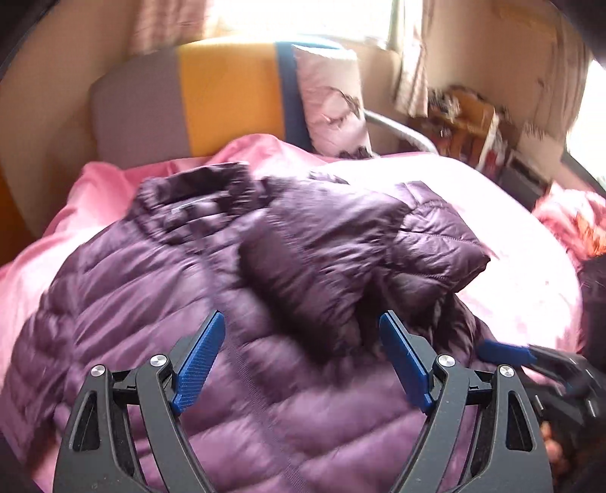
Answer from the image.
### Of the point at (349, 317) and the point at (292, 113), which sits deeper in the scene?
point at (292, 113)

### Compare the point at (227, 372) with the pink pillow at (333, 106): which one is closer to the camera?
point at (227, 372)

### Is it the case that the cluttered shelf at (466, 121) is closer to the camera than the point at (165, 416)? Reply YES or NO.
NO

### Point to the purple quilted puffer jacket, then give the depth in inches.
(151, 303), 6.6 in

